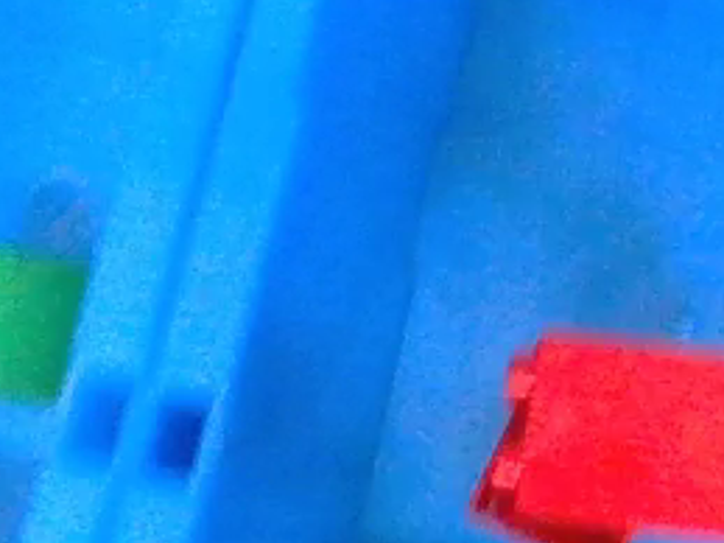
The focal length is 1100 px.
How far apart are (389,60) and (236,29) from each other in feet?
0.159

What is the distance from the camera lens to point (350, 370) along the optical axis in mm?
208

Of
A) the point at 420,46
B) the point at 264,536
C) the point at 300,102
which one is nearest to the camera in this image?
the point at 300,102

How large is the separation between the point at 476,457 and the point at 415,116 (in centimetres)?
7.7

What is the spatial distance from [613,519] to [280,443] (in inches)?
2.24

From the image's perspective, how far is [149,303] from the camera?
0.481 feet

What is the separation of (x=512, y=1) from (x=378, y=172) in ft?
0.273

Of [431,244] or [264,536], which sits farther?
[431,244]

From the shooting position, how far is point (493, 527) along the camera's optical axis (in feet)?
0.780

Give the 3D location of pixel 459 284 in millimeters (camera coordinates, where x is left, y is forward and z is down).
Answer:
(-23, 250, 3)

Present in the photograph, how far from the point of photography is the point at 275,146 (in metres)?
0.149

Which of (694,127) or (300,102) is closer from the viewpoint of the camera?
(300,102)

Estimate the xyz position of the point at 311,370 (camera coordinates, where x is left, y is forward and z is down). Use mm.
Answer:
(8, 181, 16)

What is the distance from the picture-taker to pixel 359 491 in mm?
234

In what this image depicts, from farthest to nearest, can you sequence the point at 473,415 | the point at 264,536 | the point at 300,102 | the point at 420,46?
the point at 473,415 → the point at 420,46 → the point at 264,536 → the point at 300,102

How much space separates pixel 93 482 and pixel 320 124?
5.9 cm

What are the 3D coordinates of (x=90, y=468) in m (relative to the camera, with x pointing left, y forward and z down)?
(0.035, 0.144, 0.026)

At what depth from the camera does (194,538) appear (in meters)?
0.142

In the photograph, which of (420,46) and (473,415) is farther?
(473,415)

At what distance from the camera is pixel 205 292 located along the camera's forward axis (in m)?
0.146

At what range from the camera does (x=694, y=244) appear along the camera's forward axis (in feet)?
0.797

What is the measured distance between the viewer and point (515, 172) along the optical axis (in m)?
0.253

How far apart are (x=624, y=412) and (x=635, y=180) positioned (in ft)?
0.270
